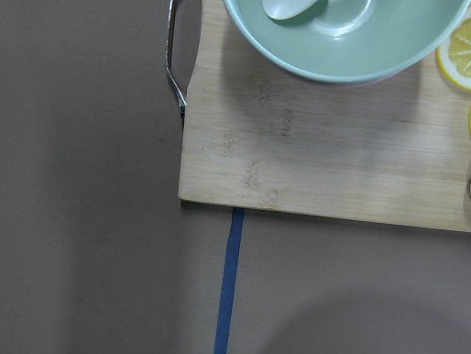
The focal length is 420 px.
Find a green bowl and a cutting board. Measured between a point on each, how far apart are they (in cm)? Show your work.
Green bowl: pixel (382, 16), depth ≈ 26.3 cm
Cutting board: pixel (382, 151), depth ≈ 29.8 cm
Gap across the image ≈ 8.2 cm
Depth gap = 29.8 - 26.3 = 3.5 cm
Total distance = √(gap across the image² + depth gap²) = √(8.2² + 3.5²) = 8.9 cm
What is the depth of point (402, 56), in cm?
22.8
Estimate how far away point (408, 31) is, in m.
0.244
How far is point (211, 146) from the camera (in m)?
0.297
